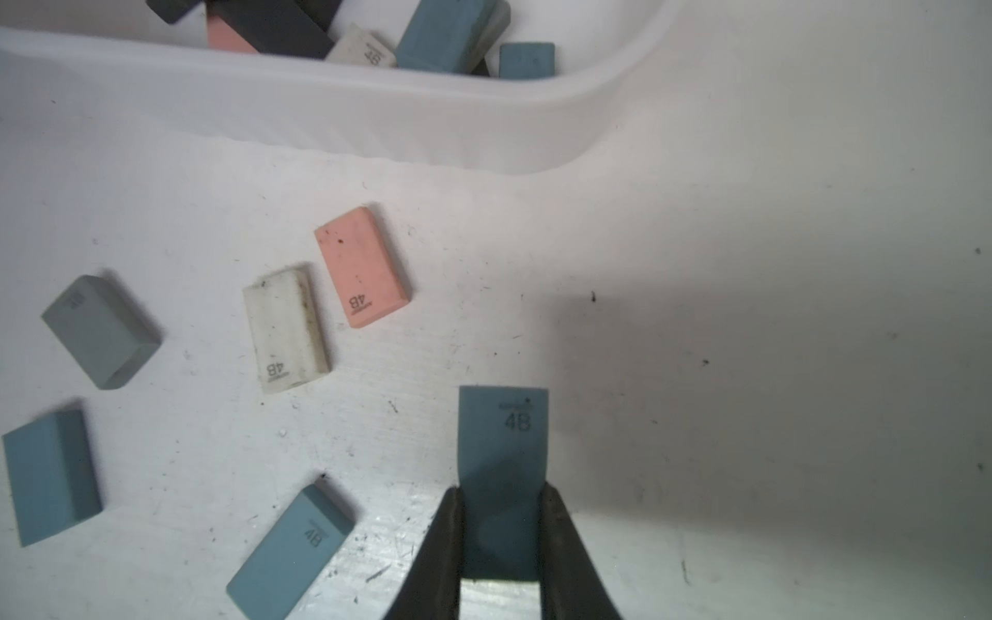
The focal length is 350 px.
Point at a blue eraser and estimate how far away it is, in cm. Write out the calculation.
Pixel: (284, 564)
Edges: (263, 538), (315, 578)
Size in the image = √((315 − 263)² + (578 − 538)²) = 66 px
True size ≈ 2.5 cm
Distance from the camera = focal length × true size / size in the image = 350 × 2.5 / 66 = 13.3 cm
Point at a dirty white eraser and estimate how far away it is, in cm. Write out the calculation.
Pixel: (287, 341)
Edges: (270, 275), (296, 385)
Size in the image = √((296 − 270)² + (385 − 275)²) = 113 px
True size ≈ 4.6 cm
Distance from the camera = focal length × true size / size in the image = 350 × 4.6 / 113 = 14.2 cm
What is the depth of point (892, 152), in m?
0.153
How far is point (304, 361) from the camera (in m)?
0.143
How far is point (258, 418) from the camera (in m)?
0.151
